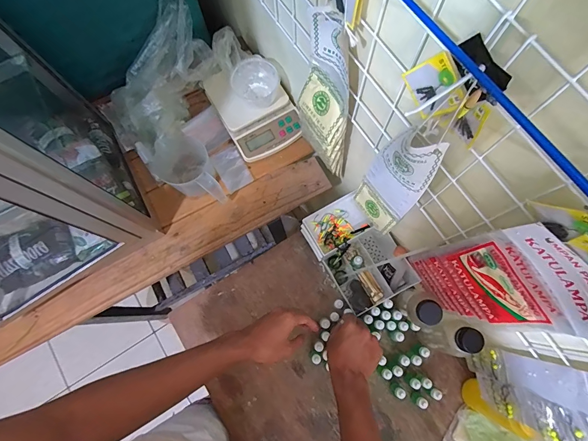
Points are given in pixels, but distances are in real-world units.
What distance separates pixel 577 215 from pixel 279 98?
0.58m

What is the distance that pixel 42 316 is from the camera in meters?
0.66

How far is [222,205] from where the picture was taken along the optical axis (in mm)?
710

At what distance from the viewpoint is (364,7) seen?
0.35 meters

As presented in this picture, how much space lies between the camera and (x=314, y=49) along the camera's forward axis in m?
0.46

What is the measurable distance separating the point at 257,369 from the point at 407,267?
1.238 feet

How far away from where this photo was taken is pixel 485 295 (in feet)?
1.31

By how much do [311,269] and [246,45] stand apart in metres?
0.56

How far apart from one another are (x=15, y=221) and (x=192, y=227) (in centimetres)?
29.4

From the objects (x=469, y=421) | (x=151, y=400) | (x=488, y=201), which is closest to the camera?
(x=488, y=201)

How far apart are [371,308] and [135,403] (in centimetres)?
44.3

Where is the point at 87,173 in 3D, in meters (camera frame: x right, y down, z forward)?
(-0.367, -0.084, 0.602)

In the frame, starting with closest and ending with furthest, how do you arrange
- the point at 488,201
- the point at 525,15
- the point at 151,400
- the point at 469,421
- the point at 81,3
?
1. the point at 525,15
2. the point at 488,201
3. the point at 151,400
4. the point at 81,3
5. the point at 469,421

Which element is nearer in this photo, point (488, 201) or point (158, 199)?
point (488, 201)

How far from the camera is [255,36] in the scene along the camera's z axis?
0.72m

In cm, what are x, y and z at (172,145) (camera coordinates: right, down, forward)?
(-24.7, -15.4, 68.4)

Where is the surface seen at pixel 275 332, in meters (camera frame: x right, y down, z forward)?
(-0.030, 0.186, 0.553)

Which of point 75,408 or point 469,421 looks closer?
point 75,408

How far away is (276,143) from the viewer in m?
0.72

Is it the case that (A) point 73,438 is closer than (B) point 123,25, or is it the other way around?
(A) point 73,438

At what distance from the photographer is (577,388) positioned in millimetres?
358

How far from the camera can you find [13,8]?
0.51 meters

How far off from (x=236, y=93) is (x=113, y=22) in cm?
26.0
